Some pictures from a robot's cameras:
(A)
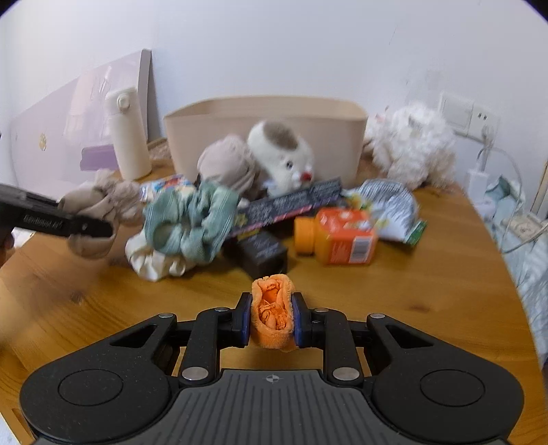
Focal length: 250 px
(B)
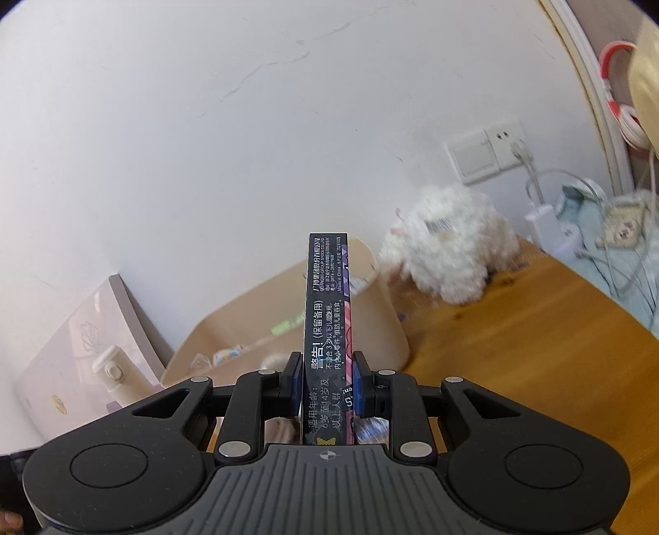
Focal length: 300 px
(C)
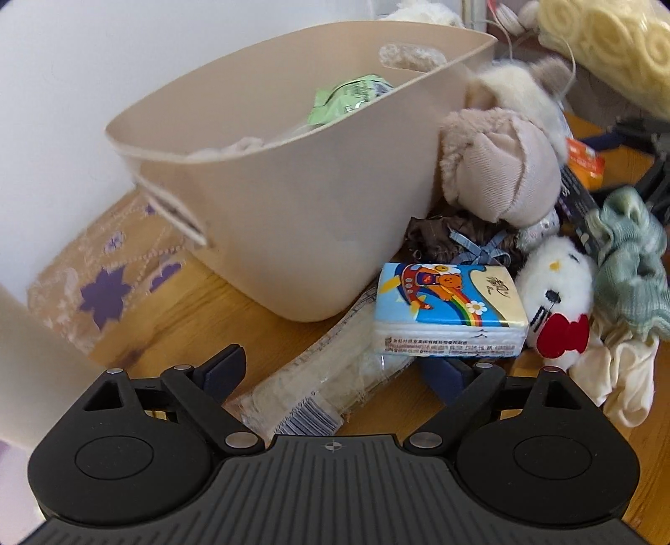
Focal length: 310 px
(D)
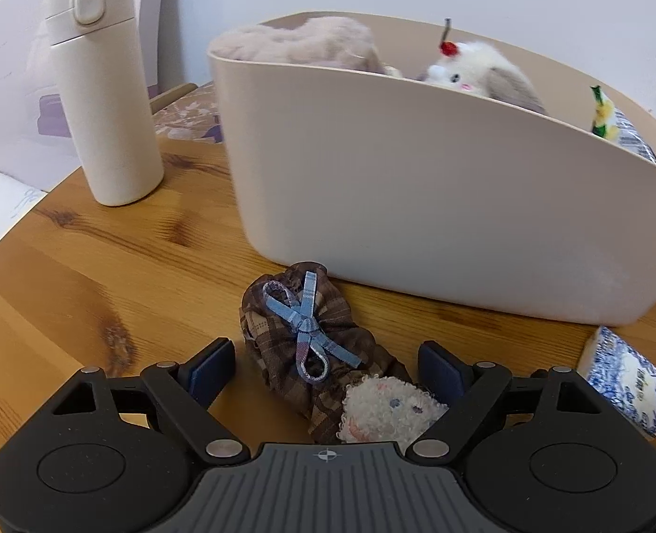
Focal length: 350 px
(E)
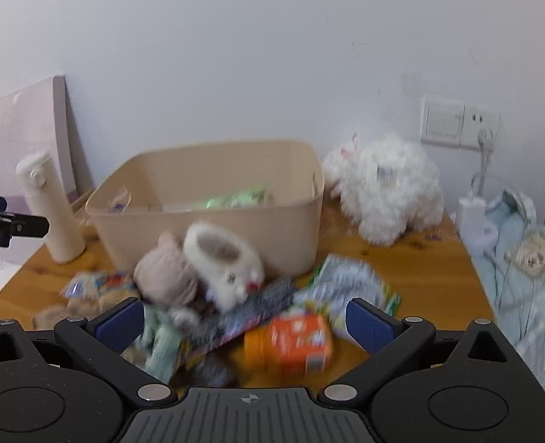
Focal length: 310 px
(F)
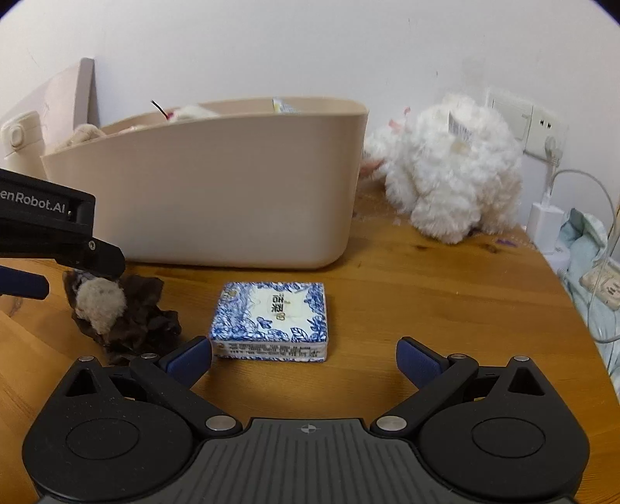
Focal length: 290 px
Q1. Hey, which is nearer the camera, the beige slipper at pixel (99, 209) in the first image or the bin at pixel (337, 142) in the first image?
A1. the beige slipper

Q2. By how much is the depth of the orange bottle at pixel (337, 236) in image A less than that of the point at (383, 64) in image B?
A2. 0.192 m

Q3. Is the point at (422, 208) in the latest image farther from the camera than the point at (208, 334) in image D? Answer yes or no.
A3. yes

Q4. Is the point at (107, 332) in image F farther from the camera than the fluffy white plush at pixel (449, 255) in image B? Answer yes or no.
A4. no

